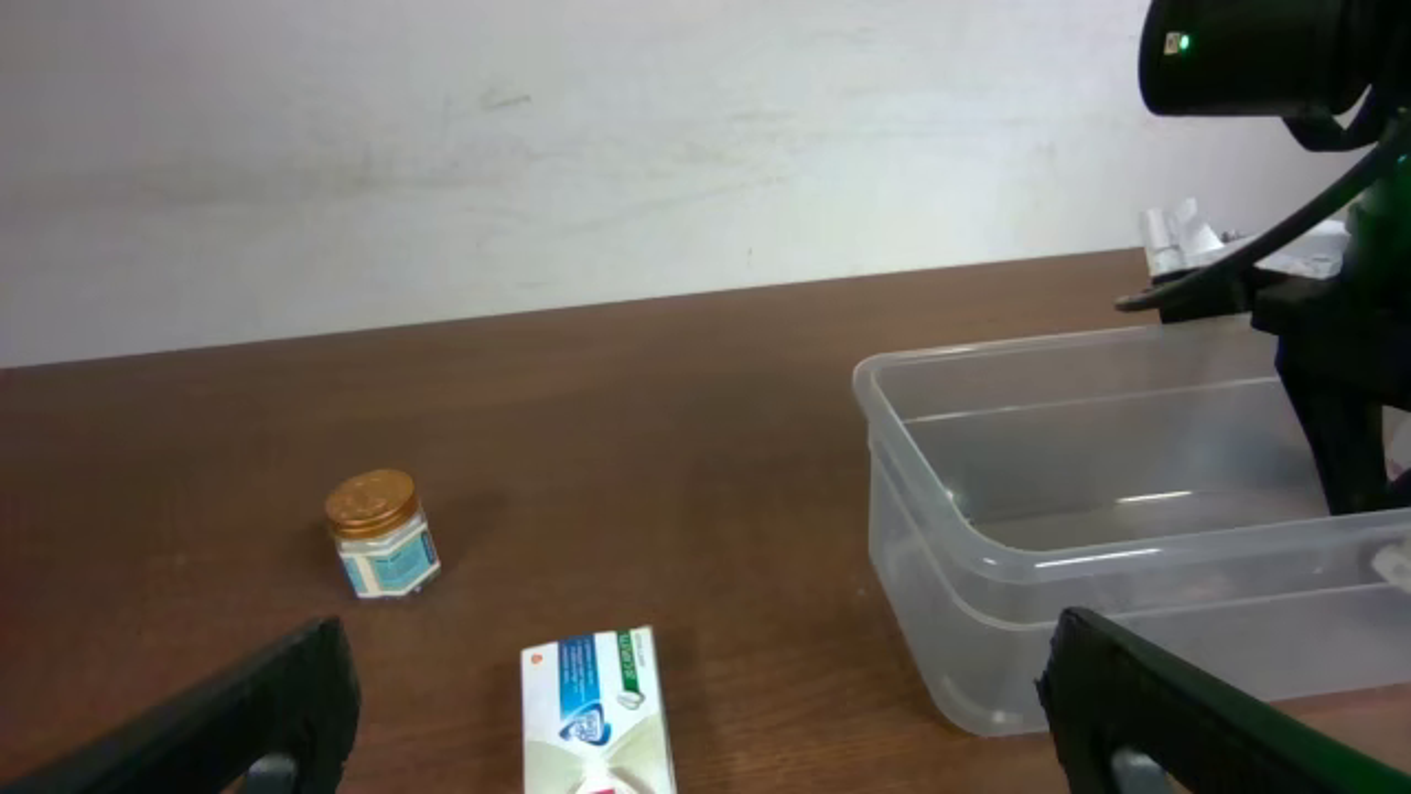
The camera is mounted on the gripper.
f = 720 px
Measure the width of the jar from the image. It's about 3.8 centimeters across.
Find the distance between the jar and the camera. The jar sits about 31.7 centimeters away.
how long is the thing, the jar close to 5.9 centimeters
